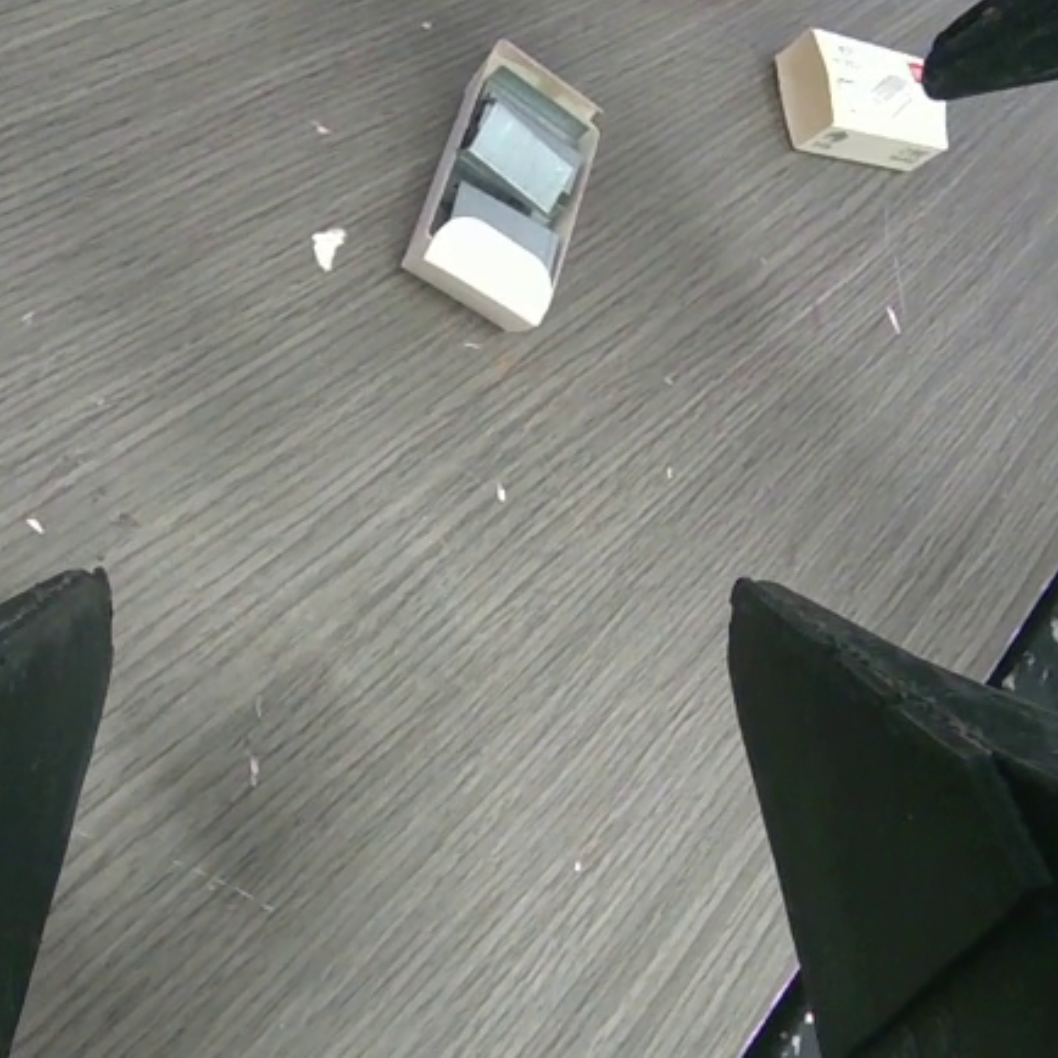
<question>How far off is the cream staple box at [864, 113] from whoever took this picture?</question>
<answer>The scene depth at the cream staple box at [864, 113] is 30.2 centimeters.</answer>
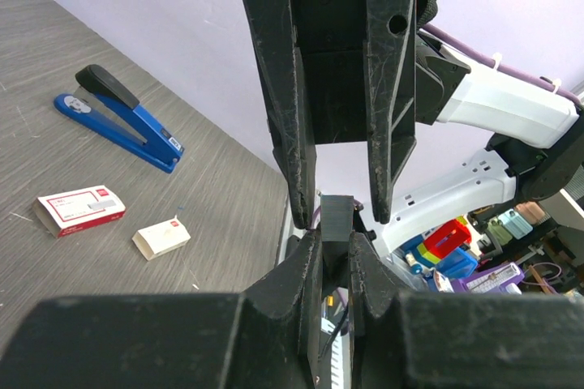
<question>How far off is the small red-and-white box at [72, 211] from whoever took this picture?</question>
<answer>The scene depth at the small red-and-white box at [72, 211] is 33.0 centimeters.</answer>
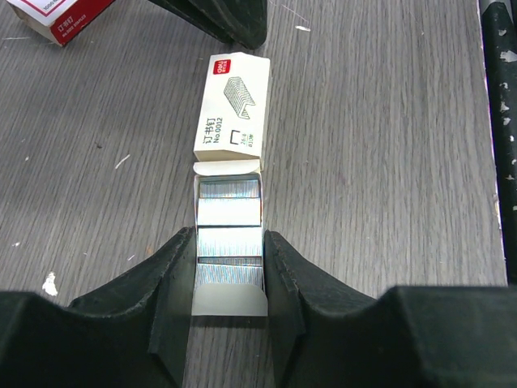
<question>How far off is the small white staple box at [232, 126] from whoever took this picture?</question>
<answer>The scene depth at the small white staple box at [232, 126] is 15.4 centimeters.</answer>
